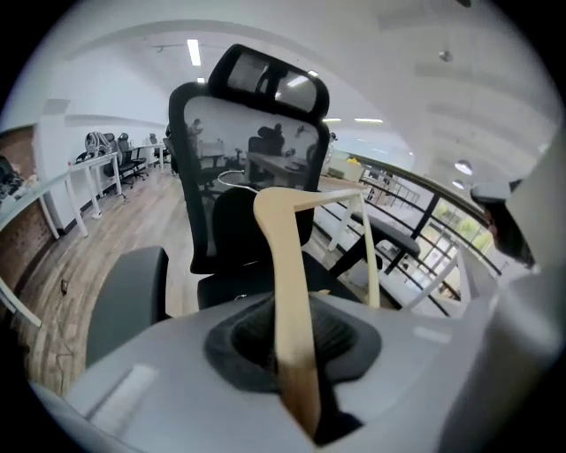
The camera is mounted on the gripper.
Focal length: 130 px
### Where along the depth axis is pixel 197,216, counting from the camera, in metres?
0.308

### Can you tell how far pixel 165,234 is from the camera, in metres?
1.078

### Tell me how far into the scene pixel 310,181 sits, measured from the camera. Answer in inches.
19.2

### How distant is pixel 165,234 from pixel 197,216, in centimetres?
127.2

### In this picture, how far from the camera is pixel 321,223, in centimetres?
172.6

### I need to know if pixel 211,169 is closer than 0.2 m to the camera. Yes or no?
No

